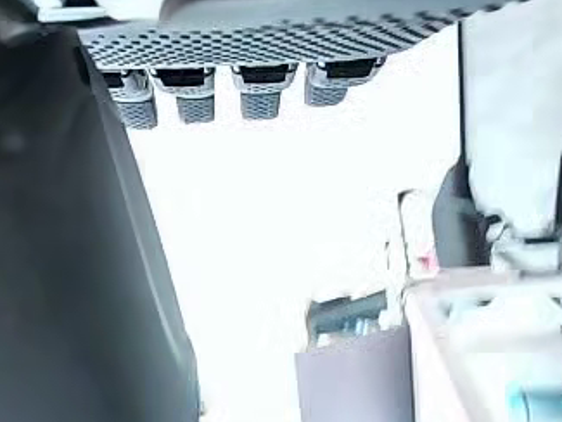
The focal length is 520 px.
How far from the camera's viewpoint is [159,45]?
3.08 inches

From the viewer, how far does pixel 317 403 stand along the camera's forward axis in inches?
36.70

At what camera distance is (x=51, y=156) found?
50 mm

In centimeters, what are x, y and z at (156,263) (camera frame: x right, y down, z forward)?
(-1.6, 0.7, 6.5)

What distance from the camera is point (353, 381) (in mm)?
959

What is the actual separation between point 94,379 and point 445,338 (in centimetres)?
94.9

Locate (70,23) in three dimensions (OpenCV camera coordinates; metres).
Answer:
(-0.025, -0.023, 0.061)

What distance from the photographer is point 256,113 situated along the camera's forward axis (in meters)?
0.139

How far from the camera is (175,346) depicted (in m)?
0.067

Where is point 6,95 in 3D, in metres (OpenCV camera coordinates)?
(-0.026, -0.011, 0.047)

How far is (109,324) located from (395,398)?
1.031m

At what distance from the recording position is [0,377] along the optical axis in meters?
0.051

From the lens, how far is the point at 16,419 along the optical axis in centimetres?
5.3

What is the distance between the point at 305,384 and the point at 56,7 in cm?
92.7

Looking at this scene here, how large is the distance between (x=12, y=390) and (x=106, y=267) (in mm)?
16

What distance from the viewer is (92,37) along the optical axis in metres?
0.070
